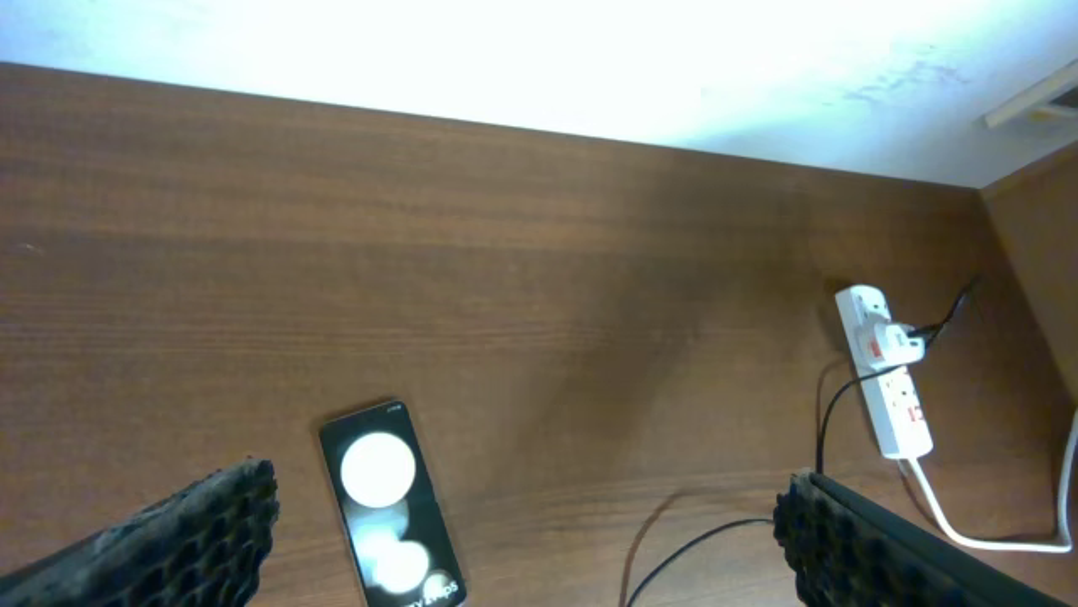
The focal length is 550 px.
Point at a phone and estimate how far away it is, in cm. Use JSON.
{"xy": [383, 489], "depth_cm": 42.7}
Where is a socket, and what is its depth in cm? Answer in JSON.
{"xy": [893, 402], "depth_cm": 63.4}
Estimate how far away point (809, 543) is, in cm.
9.2
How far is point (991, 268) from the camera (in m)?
0.856
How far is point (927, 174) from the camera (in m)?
0.852
